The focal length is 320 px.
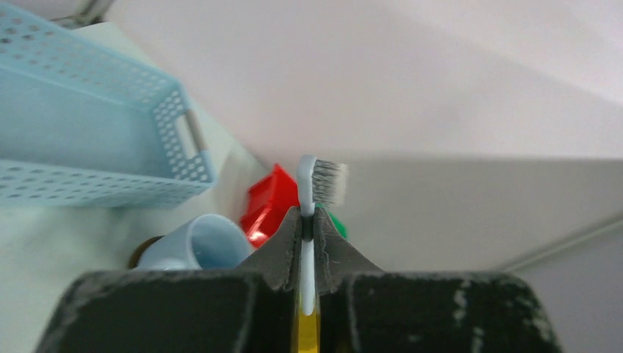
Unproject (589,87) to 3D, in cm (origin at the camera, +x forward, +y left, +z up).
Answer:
(69.1, -60.9, 19.7)

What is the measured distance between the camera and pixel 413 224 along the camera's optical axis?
888 mm

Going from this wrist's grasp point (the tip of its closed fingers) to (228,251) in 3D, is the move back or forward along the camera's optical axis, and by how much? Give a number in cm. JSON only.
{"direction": "forward", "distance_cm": 24.8}

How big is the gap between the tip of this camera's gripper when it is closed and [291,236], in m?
0.04

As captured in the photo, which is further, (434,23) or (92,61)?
(434,23)

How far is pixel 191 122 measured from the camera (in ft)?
1.62

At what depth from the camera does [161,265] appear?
0.29 meters

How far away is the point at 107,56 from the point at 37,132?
0.14 metres

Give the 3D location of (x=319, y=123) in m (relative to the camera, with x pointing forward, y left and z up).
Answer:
(0.725, -0.014, 0.123)

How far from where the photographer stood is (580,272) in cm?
88.5

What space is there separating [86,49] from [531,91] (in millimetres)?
832

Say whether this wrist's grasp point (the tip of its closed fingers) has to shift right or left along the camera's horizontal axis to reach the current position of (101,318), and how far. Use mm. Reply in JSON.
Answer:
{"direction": "left", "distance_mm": 20}

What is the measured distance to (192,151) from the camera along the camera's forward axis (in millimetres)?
523

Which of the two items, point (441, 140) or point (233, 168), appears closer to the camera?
point (233, 168)

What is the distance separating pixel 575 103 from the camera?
71.0 cm

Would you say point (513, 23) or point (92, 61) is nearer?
point (92, 61)

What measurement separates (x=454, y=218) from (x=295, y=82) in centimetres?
57.5

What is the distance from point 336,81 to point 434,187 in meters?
0.38

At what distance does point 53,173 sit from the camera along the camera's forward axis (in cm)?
29.0

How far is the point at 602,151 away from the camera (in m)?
0.78

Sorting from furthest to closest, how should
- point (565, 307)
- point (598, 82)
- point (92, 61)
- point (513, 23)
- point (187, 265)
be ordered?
1. point (565, 307)
2. point (598, 82)
3. point (513, 23)
4. point (92, 61)
5. point (187, 265)

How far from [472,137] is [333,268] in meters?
0.78

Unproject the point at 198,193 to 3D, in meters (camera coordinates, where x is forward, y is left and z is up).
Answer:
(0.451, 0.164, -0.023)

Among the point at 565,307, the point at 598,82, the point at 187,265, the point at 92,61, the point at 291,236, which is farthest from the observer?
the point at 565,307

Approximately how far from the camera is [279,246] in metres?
0.10

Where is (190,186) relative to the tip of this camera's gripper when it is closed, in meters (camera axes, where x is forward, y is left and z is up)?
(0.269, 0.161, 0.007)

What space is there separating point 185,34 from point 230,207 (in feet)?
1.17
